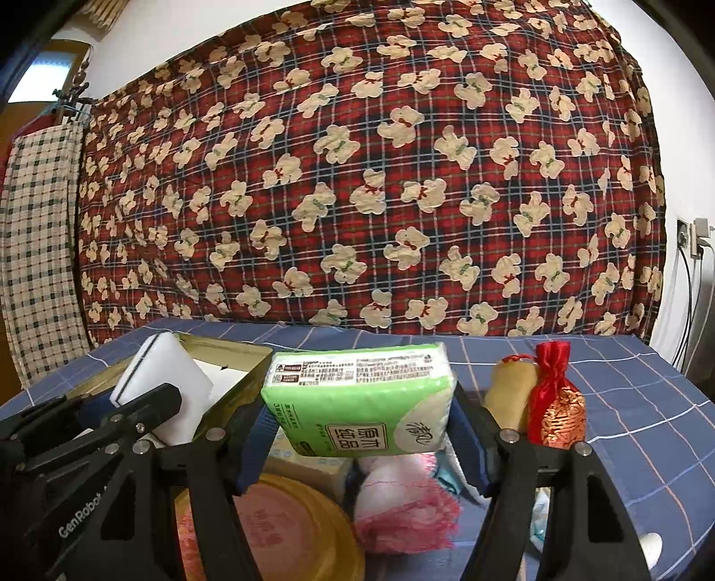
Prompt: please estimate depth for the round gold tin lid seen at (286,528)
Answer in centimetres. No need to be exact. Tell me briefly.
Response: Approximately 10 cm.

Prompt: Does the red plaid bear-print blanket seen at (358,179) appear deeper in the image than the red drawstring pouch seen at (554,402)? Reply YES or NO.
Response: YES

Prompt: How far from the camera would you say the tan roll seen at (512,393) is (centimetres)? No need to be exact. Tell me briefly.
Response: Its depth is about 21 cm.

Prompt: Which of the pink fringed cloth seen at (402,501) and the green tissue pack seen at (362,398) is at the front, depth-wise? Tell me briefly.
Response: I'd say the green tissue pack.

